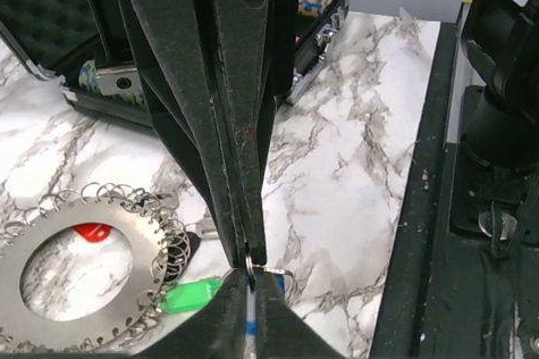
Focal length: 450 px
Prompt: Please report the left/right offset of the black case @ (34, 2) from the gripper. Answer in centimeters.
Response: 23.0 cm left

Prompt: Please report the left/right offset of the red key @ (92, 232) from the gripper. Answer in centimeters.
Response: 14.1 cm left

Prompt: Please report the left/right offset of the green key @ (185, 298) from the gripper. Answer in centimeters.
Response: 5.5 cm left

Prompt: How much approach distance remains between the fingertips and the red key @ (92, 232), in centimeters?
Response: 15.0 cm

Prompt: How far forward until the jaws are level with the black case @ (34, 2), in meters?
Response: 0.374 m

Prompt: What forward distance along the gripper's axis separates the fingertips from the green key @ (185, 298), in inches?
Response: 3.3 in

